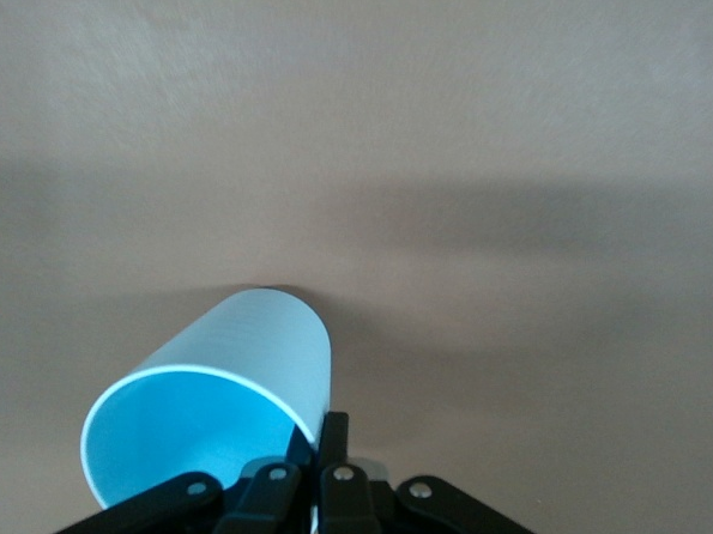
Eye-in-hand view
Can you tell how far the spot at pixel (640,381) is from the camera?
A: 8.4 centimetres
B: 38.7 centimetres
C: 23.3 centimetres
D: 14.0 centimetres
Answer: C
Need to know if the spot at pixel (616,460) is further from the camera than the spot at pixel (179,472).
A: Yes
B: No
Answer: A
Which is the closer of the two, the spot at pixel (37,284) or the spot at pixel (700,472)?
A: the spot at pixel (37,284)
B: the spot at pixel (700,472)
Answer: A
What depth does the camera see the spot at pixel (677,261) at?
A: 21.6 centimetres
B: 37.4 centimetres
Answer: A
